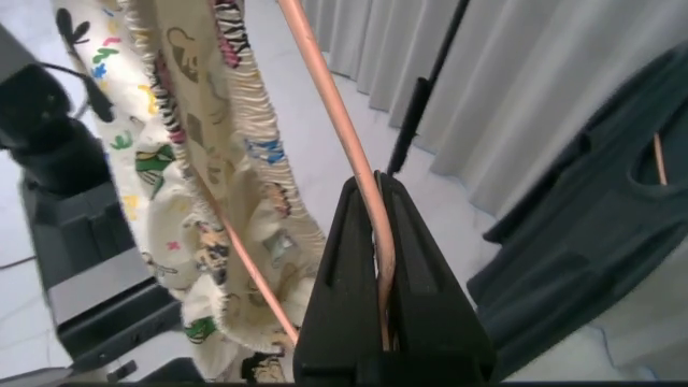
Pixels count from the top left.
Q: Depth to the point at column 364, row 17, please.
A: 179.5 centimetres.
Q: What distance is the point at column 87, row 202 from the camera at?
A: 45.4 centimetres.
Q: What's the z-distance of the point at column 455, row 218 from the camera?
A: 152.6 centimetres.
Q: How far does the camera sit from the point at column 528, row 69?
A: 121.9 centimetres.
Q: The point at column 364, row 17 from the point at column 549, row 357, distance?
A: 171.0 centimetres.
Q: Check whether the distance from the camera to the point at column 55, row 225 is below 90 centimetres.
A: Yes.
